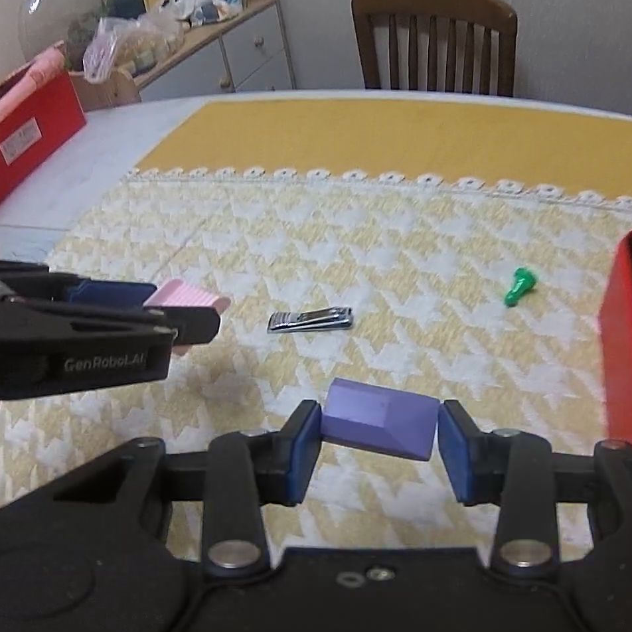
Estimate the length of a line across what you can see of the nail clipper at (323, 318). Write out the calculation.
Actual span ≈ 5.9 cm
Opposite edges: (268, 322), (354, 317)
Apparent span = √((354 - 268)² + (322 - 317)²) = 86 px
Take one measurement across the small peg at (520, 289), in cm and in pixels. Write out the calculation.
Actual span ≈ 2.7 cm
Opposite edges: (513, 307), (529, 269)
Apparent span = √((529 - 513)² + (307 - 269)²) = 41 px
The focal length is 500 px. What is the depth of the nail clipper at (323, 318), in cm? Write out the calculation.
Depth = focal length × actual span / apparent span = 500 × 5.9 / 86 = 34.3 cm
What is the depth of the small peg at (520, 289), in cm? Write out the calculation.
Depth = focal length × actual span / apparent span = 500 × 2.7 / 41 = 32.9 cm
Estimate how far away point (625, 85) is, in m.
1.06
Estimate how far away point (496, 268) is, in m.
0.35
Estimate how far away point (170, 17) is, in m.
0.84
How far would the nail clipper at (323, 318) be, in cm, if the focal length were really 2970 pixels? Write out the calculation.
Depth = focal length × actual span / apparent span = 2970 × 5.9 / 86 = 203.8 cm
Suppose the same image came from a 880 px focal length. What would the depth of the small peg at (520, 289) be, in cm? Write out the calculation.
Depth = focal length × actual span / apparent span = 880 × 2.7 / 41 = 58.0 cm
